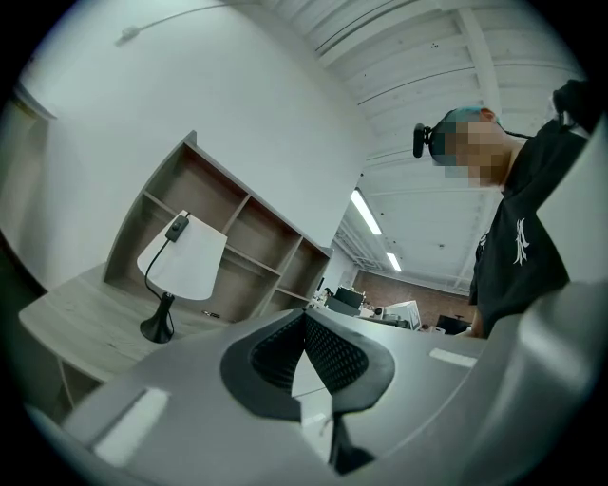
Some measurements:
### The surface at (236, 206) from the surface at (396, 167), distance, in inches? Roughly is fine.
Around 77 inches.

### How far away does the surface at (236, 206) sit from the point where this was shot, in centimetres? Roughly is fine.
I'd say 58 centimetres.

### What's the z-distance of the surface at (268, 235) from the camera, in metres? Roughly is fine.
Around 0.70 metres.

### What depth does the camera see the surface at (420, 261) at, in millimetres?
Approximately 3120 millimetres.

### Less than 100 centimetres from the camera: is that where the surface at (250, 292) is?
Yep

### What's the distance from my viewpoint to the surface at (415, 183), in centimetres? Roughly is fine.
Maybe 158 centimetres.

